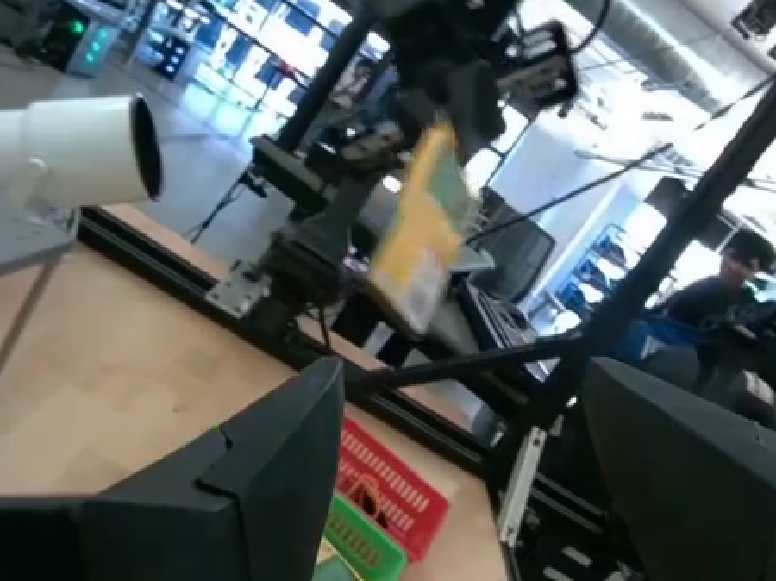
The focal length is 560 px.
fingertips → the packet @ <425, 230> = 0.204 meters
